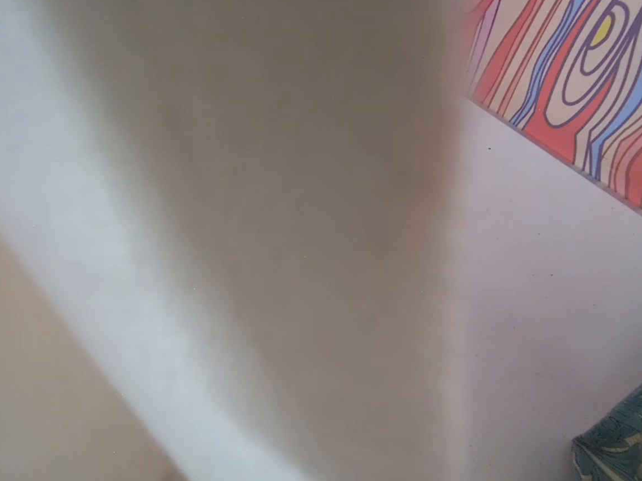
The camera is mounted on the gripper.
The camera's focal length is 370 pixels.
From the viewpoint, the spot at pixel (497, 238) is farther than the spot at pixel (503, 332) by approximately 9.1cm.
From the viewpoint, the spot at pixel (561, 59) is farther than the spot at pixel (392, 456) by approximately 22.5cm.
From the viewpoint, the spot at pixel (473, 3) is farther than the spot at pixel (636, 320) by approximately 31.4cm.
